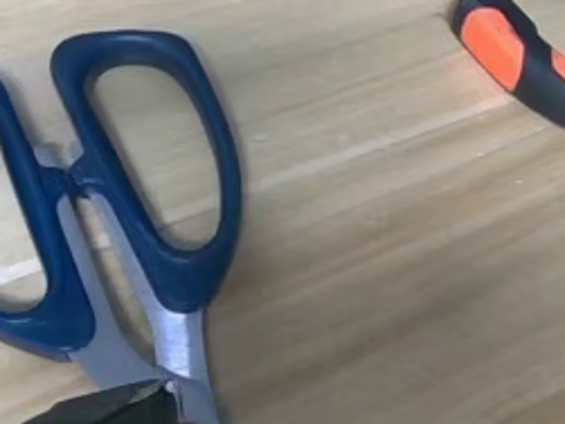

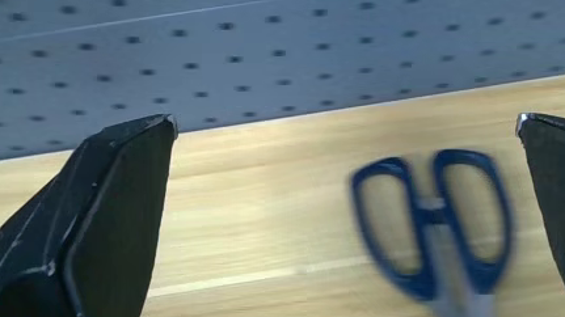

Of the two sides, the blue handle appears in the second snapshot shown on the right.
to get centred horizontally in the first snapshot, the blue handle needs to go right.
